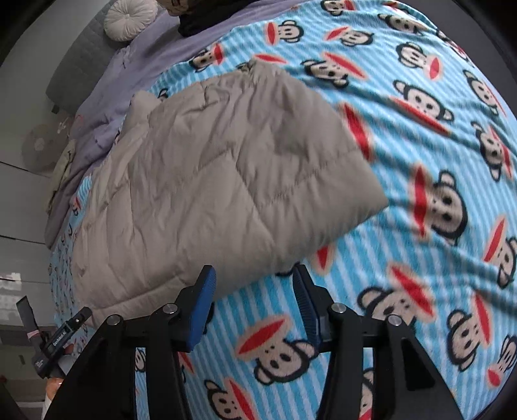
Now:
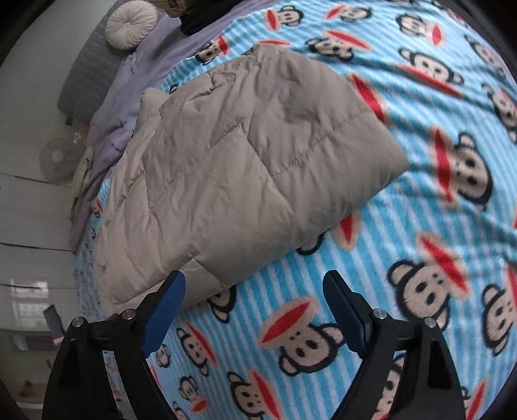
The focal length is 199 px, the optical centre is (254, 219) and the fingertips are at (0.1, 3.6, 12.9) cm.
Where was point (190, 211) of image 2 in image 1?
[176, 231]
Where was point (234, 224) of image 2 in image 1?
[218, 249]
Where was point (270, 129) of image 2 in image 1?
[260, 159]
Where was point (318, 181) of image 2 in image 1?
[301, 217]
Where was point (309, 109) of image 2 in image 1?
[299, 142]
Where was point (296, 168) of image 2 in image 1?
[281, 202]
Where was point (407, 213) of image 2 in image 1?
[381, 244]
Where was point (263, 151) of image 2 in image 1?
[251, 181]
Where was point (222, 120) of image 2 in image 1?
[212, 142]
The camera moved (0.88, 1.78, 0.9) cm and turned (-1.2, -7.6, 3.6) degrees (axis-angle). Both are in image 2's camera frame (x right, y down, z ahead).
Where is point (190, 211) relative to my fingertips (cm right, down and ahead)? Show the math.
Same point in image 1: (176, 231)
Lens distortion: too large to triangulate
Depth by eye: about 16.4 cm
Right of the camera: about -5.5 cm
Down from the camera: about -0.7 cm
Offset = (right, down, depth) - fingertips = (-5.5, -0.7, 16.4) - (0.1, 3.6, 12.9) = (-5.6, -4.3, 3.5) cm
If I closed now, would that point be between the fingertips? no
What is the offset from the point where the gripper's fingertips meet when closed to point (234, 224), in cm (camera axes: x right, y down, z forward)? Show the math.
Same point in image 1: (218, 249)
Lens distortion: small
Corrected for the turn = (218, 249) rotated by (1.2, 7.6, -3.6) degrees = (247, 246)
Disparity in y = 246 - 224 = 22 px
Pixels from centre = 246 - 219 = 27 px
Depth = (focal length * move down - pixels from centre * move ahead) / disparity = (199 * 1.78 - 27 * 0.9) / 22 = (354.22 - 24.3) / 22 = 329.92 / 22 = 15.0 cm
Right of the camera = (x - centre x) * depth / focal length = (234 - 254) * 15.0 / 199 = -1.5 cm
Down from the camera = (y - centre y) * depth / focal length = (224 - 219) * 15.0 / 199 = 0.4 cm
Offset = (right, down, depth) - fingertips = (-1.5, 0.4, 15.0) - (0.1, 3.6, 12.9) = (-1.6, -3.2, 2.1) cm
If I closed now, would that point be between the fingertips? no
